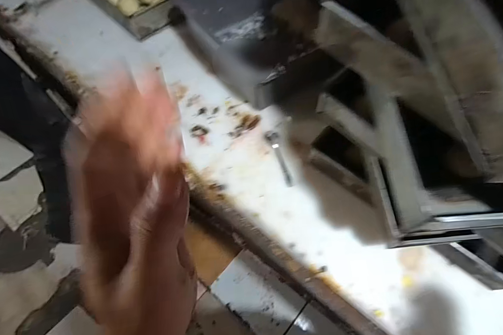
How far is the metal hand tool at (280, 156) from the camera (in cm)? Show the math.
Opposite edges: (267, 131), (293, 184)
Actual span across the line of sight ≈ 12.1 cm
Span in pixels = √((293 − 267)² + (184 − 131)²) = 59 px
Focal length ≈ 280 px
Distance = focal length × actual span / span in pixels = 280 × 12.1 / 59 = 57.4 cm
